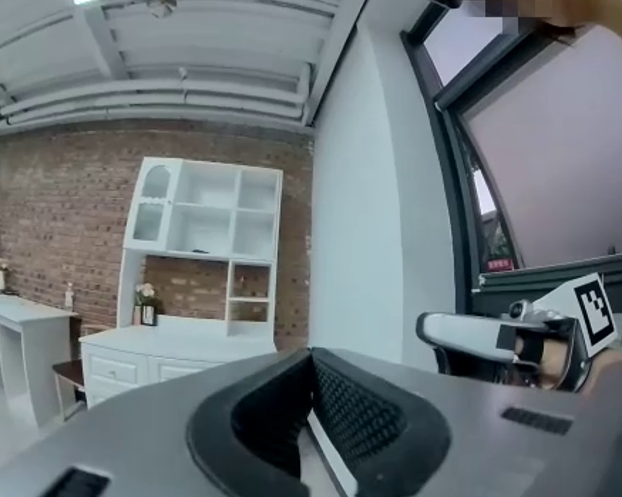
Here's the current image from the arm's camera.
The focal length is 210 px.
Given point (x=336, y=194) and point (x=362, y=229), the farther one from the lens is point (x=336, y=194).
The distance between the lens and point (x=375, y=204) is 83.7 cm.
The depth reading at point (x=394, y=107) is 77.3 cm.
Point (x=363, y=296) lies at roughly 87.2 cm from the camera.
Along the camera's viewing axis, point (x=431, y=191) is 73.7 cm out.
